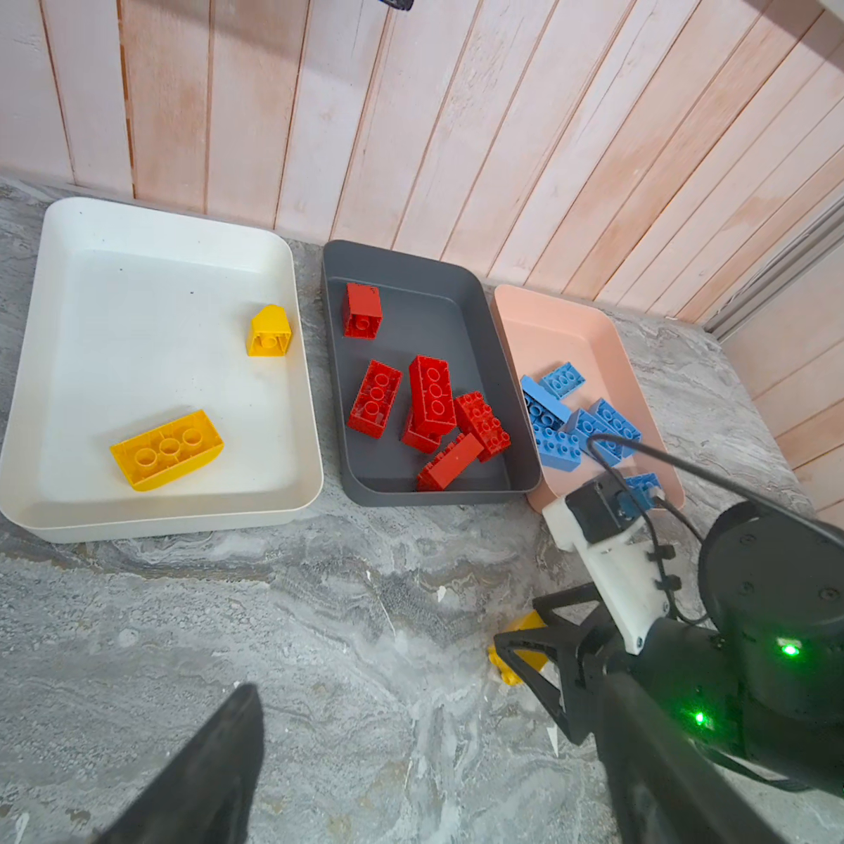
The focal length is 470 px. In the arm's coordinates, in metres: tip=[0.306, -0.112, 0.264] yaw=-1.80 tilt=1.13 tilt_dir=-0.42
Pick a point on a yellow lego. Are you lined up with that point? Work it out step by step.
Yellow lego: pixel (167, 452)
Going straight down, the gripper lands at: (269, 774)
Error right in the picture ~ -0.107 m
Error up in the picture ~ 0.178 m
Picture right, in the arm's axes = (cos(yaw), sin(yaw)) = (cos(-1.80), sin(-1.80)) = (-0.227, -0.974)
Picture up, in the arm's axes = (-sin(yaw), cos(yaw)) = (0.974, -0.227)
Move = error right * picture right + error up * picture up = -0.107 * (-0.227, -0.974) + 0.178 * (0.974, -0.227) = (0.198, 0.064) m
Goal = tip + move = (0.306, -0.112) + (0.198, 0.064) = (0.504, -0.048) m
Length of the move = sqrt(0.198**2 + 0.064**2) = 0.208 m
Lined up (within 0.02 m)? 0.208 >= 0.02, so no
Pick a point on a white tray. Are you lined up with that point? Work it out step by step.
White tray: pixel (152, 285)
Going straight down, the gripper lands at: (269, 774)
Error right in the picture ~ -0.164 m
Error up in the picture ~ 0.333 m
Picture right, in the arm's axes = (cos(yaw), sin(yaw)) = (cos(-1.80), sin(-1.80)) = (-0.227, -0.974)
Picture up, in the arm's axes = (-sin(yaw), cos(yaw)) = (0.974, -0.227)
Move = error right * picture right + error up * picture up = -0.164 * (-0.227, -0.974) + 0.333 * (0.974, -0.227) = (0.362, 0.084) m
Goal = tip + move = (0.306, -0.112) + (0.362, 0.084) = (0.668, -0.028) m
Length of the move = sqrt(0.362**2 + 0.084**2) = 0.372 m
Lined up (within 0.02 m)? 0.372 >= 0.02, so no
